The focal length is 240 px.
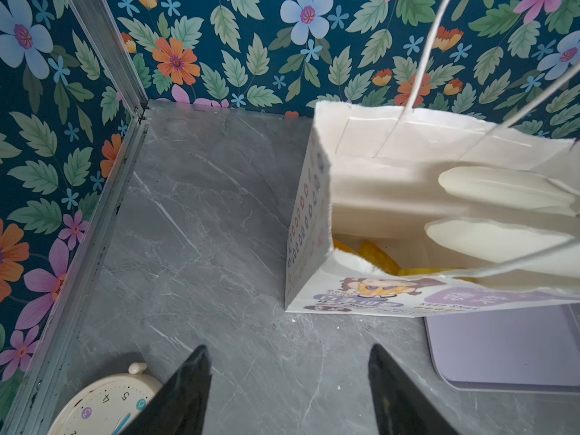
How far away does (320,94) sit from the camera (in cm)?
53.5

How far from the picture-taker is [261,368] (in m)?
0.338

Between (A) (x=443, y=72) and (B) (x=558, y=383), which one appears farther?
(A) (x=443, y=72)

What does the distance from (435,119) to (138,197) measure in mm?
449

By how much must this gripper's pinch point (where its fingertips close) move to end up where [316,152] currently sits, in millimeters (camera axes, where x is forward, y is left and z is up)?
(66, -17, 92)

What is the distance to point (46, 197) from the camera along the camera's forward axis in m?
0.366

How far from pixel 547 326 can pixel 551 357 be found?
0.044 meters

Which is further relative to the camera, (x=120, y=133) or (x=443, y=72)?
(x=120, y=133)

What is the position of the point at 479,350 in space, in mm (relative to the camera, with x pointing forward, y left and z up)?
(376, -297, -195)

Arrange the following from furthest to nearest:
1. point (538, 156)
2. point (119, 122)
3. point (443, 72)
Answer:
point (119, 122) → point (443, 72) → point (538, 156)

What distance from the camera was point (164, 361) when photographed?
33.0 centimetres

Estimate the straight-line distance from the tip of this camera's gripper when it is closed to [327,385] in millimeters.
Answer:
302

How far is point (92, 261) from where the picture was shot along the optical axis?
400 mm

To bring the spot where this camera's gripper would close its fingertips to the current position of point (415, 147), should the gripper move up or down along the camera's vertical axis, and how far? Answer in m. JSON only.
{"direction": "up", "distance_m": 0.110}

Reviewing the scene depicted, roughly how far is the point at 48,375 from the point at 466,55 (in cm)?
83.5

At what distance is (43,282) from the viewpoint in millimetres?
367

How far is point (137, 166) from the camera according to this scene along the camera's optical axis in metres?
0.455

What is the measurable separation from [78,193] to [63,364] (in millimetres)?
254

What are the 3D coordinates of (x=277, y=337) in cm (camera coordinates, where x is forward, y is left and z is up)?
(35.7, 1.9, -16.6)

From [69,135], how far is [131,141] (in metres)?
0.125

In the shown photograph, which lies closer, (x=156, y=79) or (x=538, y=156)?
(x=538, y=156)

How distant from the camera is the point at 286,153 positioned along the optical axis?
507mm

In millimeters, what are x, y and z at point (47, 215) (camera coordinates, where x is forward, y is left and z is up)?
(369, 367, 3)

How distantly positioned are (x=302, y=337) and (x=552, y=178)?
1.065 feet

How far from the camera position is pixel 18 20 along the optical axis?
0.312 metres

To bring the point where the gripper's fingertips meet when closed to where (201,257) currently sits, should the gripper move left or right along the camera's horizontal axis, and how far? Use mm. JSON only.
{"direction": "left", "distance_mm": 144}

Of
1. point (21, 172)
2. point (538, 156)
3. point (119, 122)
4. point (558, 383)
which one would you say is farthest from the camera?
point (119, 122)
